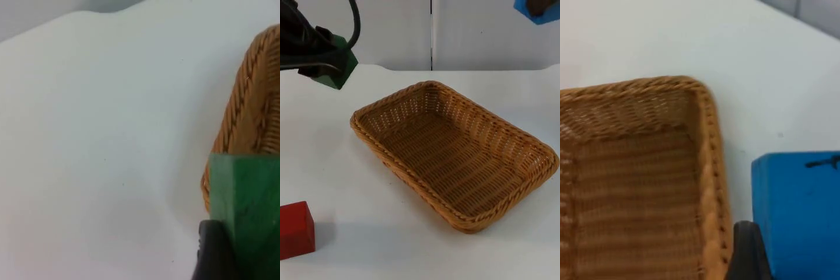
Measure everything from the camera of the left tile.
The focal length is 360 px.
Q: Tell which is farther away: the spot at pixel x=106, y=204 or the spot at pixel x=240, y=218.
A: spot at pixel x=106, y=204
Q: What's the depth of the spot at pixel x=150, y=86 in this frame? [millimetres] Leave out the unit.
A: 381
Q: Estimate the camera's range to the spot at pixel x=123, y=22. [millimetres] Leave out the unit.
A: 423
Q: What's the camera's distance to the spot at pixel x=40, y=157? [millimetres] Leave out the unit.
A: 361
